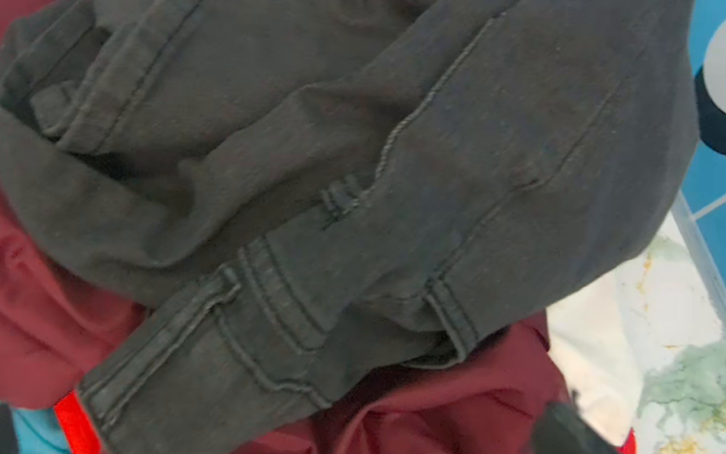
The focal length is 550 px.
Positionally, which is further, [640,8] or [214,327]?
[640,8]

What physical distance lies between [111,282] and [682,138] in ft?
0.850

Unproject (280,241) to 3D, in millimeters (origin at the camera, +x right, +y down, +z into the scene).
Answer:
(-29, 4, 191)

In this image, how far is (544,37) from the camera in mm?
219

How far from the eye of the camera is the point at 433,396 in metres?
0.263

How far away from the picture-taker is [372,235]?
18.4 centimetres

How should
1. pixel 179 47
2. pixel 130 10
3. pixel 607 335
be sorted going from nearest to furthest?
1. pixel 179 47
2. pixel 130 10
3. pixel 607 335

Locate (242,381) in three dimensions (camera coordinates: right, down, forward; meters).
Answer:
(-0.040, 0.046, 0.185)

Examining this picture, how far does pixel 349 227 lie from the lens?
183mm

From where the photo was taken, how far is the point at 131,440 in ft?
0.592

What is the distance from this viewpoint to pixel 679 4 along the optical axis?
0.794ft

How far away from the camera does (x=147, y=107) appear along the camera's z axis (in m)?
0.198

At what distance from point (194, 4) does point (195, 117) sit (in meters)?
0.049

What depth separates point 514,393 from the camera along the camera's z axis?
282mm

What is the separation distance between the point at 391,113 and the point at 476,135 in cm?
3.1

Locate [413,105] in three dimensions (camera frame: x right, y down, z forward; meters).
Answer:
(0.018, -0.043, 0.204)

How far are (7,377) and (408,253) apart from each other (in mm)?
174

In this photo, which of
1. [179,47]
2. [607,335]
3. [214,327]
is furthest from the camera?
[607,335]

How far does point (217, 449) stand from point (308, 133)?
10.8 cm

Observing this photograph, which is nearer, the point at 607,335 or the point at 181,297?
the point at 181,297

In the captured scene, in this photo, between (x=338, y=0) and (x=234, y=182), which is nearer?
(x=234, y=182)

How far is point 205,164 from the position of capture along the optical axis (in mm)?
201
